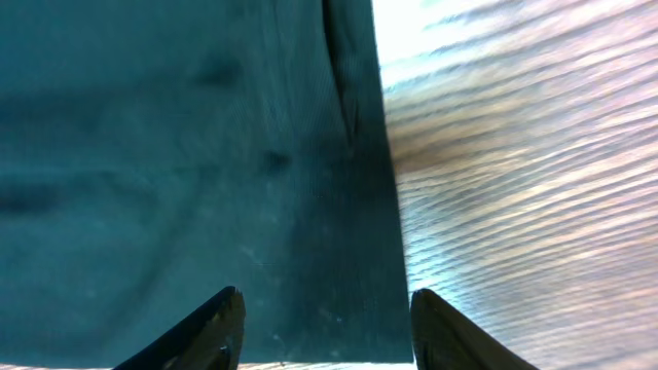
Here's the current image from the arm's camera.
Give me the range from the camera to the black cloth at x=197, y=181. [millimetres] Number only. 166
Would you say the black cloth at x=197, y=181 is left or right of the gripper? left
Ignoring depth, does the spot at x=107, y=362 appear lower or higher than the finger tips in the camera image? lower
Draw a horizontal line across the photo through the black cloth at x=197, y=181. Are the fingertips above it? no
